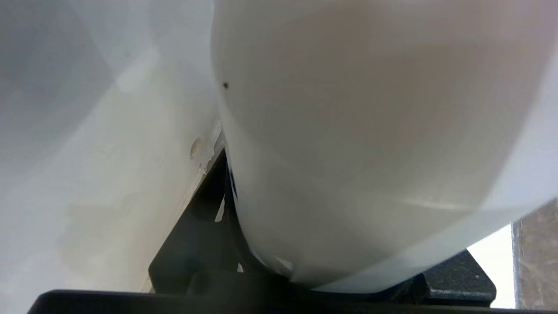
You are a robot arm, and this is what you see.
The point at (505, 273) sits 27.3 cm from the camera.
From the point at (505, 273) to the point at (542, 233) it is 5.1 cm.
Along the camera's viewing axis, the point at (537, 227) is 27.2 cm out.
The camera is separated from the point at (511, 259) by 28.0 cm.
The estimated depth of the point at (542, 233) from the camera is 26.6 cm.
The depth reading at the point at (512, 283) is 27.0 cm.
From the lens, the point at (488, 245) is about 28.3 cm away.
